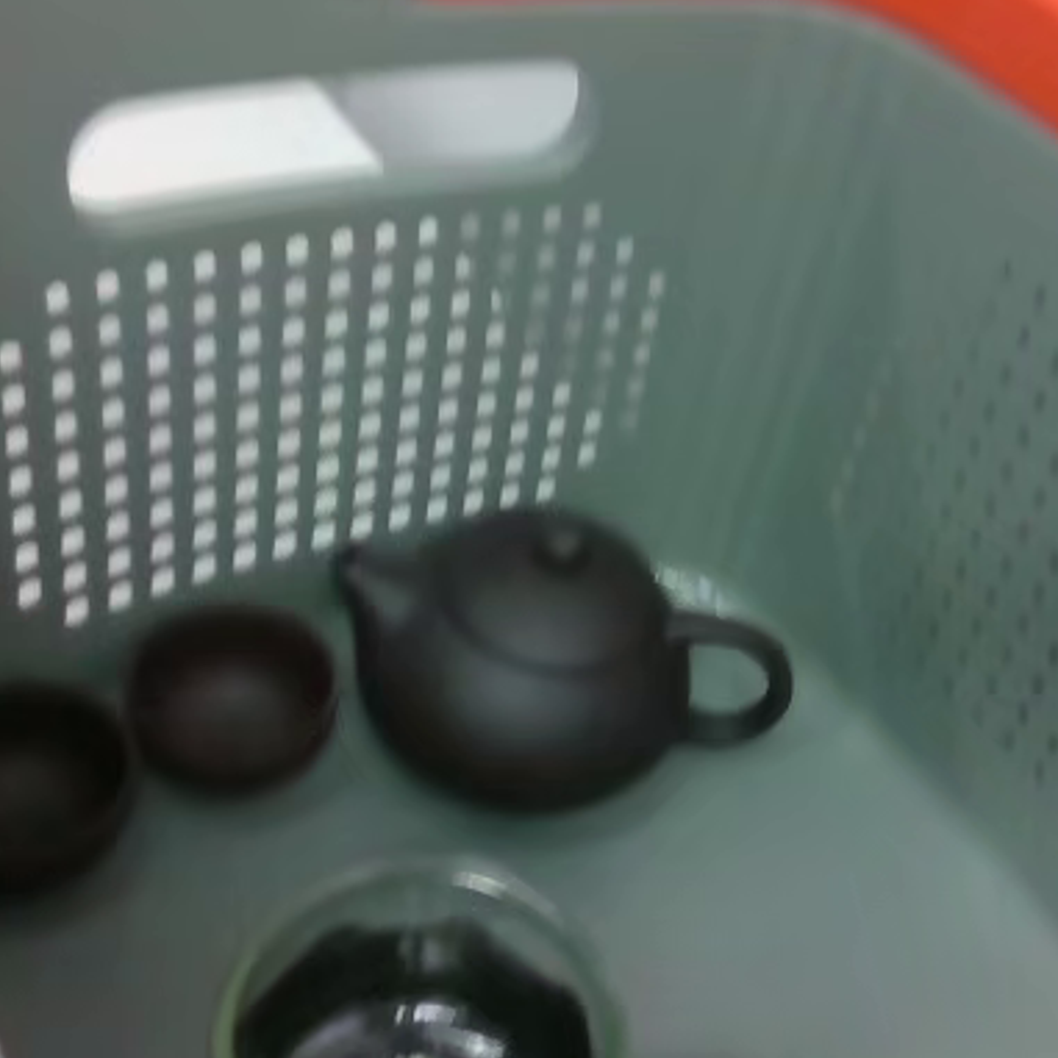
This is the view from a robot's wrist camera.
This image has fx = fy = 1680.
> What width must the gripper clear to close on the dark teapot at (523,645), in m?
About 0.086 m
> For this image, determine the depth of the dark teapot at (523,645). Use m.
About 0.370 m
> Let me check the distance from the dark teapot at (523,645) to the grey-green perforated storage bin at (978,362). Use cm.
About 11.8 cm
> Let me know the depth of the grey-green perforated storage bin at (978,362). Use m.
About 0.370 m
